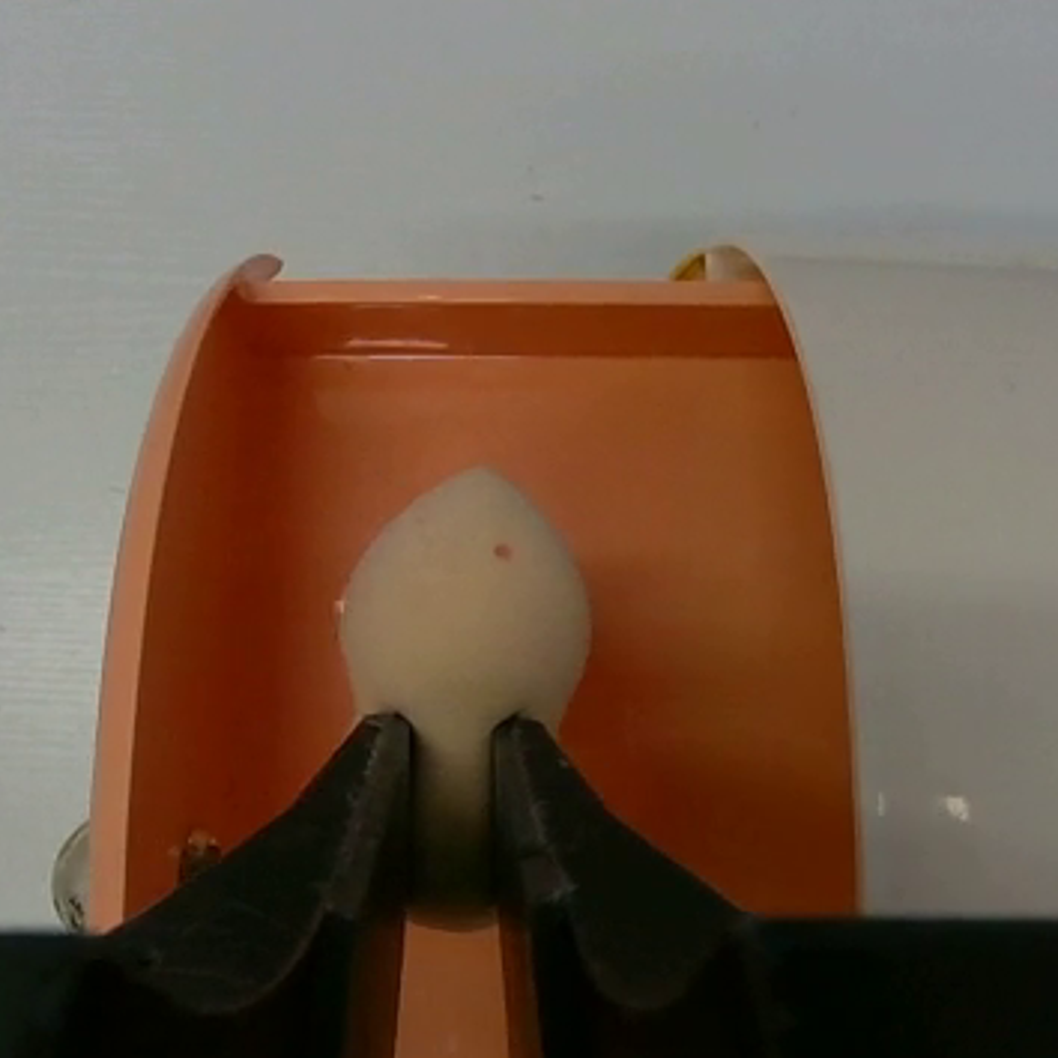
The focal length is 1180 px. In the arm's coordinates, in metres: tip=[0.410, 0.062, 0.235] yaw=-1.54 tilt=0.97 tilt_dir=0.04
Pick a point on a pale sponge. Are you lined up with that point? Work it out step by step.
Pale sponge: at (467, 578)
Where the gripper would land, going straight down: (450, 736)
Gap right in the image ≈ 0.002 m
Gap up in the image ≈ 0.021 m
Image right, in the arm's axes = (cos(yaw), sin(yaw)) = (cos(-1.54), sin(-1.54)) = (0.031, -1.000)
Image up, in the arm's axes = (-sin(yaw), cos(yaw)) = (1.000, 0.031)
Move = gap right × image right + gap up × image up = 0.002 × (0.031, -1.000) + 0.021 × (1.000, 0.031) = (0.021, -0.001) m
New position = tip + move = (0.410, 0.062) + (0.021, -0.001) = (0.431, 0.061) m
Distance to move = √(0.021² + (-0.001)²) = 0.021 m
Lined up (within 0.02 m)? 0.021 ≥ 0.02, so no
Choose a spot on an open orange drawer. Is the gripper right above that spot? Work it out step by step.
Open orange drawer: at (700, 608)
Where the gripper would land, going straight down: (450, 736)
Gap right in the image ≈ 0.042 m
Gap up in the image ≈ 0.021 m
Image right, in the arm's axes = (cos(yaw), sin(yaw)) = (cos(-1.54), sin(-1.54)) = (0.031, -1.000)
Image up, in the arm's axes = (-sin(yaw), cos(yaw)) = (1.000, 0.031)
Move = gap right × image right + gap up × image up = 0.042 × (0.031, -1.000) + 0.021 × (1.000, 0.031) = (0.022, -0.041) m
New position = tip + move = (0.410, 0.062) + (0.022, -0.041) = (0.432, 0.021) m
Distance to move = √(0.022² + (-0.041)²) = 0.047 m
Lined up (within 0.02 m)? 0.047 ≥ 0.02, so no
